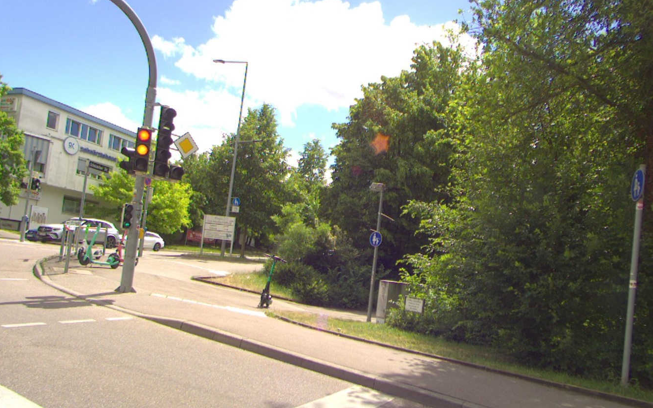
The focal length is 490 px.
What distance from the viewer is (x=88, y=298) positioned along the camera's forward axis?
8466mm

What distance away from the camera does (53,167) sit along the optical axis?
1621 inches

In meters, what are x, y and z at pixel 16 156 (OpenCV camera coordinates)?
(-20.58, -3.00, 32.80)

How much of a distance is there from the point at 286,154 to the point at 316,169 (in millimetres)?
9013

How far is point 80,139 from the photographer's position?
143 ft

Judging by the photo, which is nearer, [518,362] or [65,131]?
[518,362]

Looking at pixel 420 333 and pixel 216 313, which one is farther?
pixel 420 333

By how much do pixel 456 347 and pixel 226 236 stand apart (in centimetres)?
1725

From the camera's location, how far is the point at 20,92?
38546mm

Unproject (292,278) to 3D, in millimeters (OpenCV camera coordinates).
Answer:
(-1344, 2857, 19167)

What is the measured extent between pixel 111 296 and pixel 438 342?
636cm

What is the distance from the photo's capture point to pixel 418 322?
12.0m

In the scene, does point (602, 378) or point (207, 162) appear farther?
point (207, 162)

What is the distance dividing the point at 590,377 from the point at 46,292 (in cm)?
932

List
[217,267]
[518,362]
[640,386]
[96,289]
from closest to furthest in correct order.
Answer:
[640,386] < [518,362] < [96,289] < [217,267]

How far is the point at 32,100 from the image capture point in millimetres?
39426

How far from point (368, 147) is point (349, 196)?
3.11 metres

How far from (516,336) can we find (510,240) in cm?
163

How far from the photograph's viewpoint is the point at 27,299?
7817 mm

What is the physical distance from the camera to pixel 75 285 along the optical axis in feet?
32.2

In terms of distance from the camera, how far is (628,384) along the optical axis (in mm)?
6112

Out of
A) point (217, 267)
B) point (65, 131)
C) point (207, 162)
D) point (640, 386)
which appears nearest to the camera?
point (640, 386)

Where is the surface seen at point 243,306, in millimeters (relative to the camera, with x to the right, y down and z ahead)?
(-1923, 2279, 11100)
